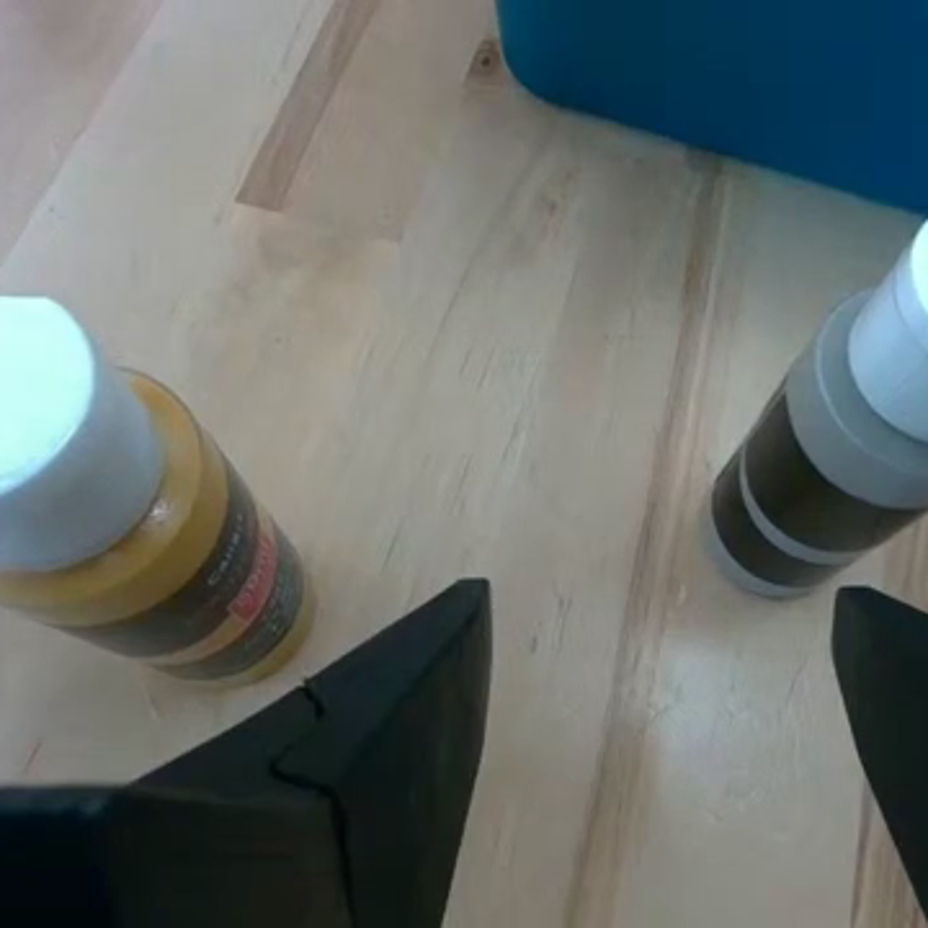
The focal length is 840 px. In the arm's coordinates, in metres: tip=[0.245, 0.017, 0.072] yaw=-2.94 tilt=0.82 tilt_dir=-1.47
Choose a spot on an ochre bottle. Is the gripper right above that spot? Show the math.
Ochre bottle: pixel (42, 503)
Spot straight below the gripper: (600, 719)
Offset right in the image ≈ -0.069 m
Offset up in the image ≈ 0.003 m
Image right, in the arm's axes = (cos(yaw), sin(yaw)) = (cos(-2.94), sin(-2.94)) = (-0.980, -0.200)
Image up, in the arm's axes = (-sin(yaw), cos(yaw)) = (0.200, -0.980)
Move = offset right · image right + offset up · image up = -0.069 · (-0.980, -0.200) + 0.003 · (0.200, -0.980) = (0.068, 0.011) m
New position = tip + move = (0.245, 0.017) + (0.068, 0.011) = (0.313, 0.028) m
Distance to move = √(0.068² + 0.011²) = 0.069 m
Lined up (within 0.02 m)? 0.069 ≥ 0.02, so no
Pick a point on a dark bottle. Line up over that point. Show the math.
Dark bottle: pixel (908, 387)
Spot straight below the gripper: (600, 719)
Offset right in the image ≈ 0.030 m
Offset up in the image ≈ 0.026 m
Image right, in the arm's axes = (cos(yaw), sin(yaw)) = (cos(-2.94), sin(-2.94)) = (-0.980, -0.200)
Image up, in the arm's axes = (-sin(yaw), cos(yaw)) = (0.200, -0.980)
Move = offset right · image right + offset up · image up = 0.030 · (-0.980, -0.200) + 0.026 · (0.200, -0.980) = (-0.024, -0.031) m
New position = tip + move = (0.245, 0.017) + (-0.024, -0.031) = (0.221, -0.014) m
Distance to move = √((-0.024)² + (-0.031)²) = 0.039 m
Lined up to begin with (within 0.02 m)? 0.039 ≥ 0.02, so no
